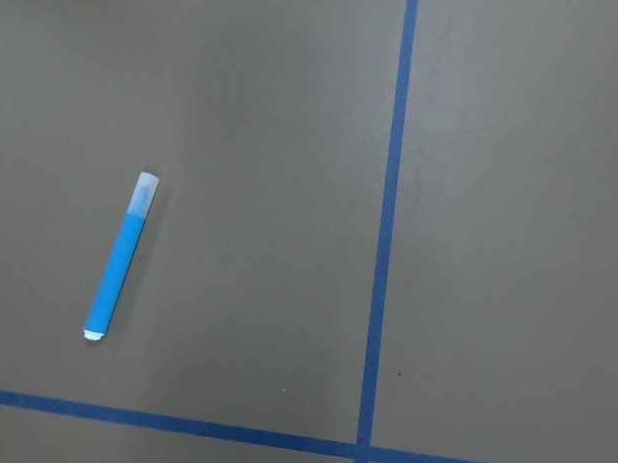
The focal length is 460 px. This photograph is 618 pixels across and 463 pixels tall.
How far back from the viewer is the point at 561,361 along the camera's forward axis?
33.7 centimetres

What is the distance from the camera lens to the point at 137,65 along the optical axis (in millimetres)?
403

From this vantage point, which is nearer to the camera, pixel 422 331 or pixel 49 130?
pixel 422 331

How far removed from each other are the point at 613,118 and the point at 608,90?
0.025 metres

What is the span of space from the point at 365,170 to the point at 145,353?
223mm

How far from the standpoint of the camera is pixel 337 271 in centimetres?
35.7

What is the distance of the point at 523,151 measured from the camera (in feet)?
1.225

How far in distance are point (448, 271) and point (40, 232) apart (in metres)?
0.326

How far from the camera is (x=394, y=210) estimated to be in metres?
0.366

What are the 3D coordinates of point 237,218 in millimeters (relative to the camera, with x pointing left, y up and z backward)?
(58, 11, -369)

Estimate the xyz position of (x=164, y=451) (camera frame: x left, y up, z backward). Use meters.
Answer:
(0.104, -0.159, -0.333)

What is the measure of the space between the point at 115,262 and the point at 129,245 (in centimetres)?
1.6

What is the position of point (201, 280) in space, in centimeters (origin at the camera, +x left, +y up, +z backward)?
(8.4, -3.8, -35.9)

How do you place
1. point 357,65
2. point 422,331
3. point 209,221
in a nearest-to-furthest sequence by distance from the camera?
1. point 422,331
2. point 209,221
3. point 357,65

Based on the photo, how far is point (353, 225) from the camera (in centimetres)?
36.5

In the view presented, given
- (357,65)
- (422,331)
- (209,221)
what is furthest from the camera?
(357,65)

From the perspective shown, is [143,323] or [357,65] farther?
[357,65]

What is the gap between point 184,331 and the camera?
35.1 centimetres

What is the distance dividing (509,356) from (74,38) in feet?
1.481

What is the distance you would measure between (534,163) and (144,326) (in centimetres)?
33.4

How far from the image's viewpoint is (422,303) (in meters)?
0.349

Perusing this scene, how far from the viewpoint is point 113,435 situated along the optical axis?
336mm

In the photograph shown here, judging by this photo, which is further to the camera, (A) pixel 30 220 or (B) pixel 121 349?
(A) pixel 30 220
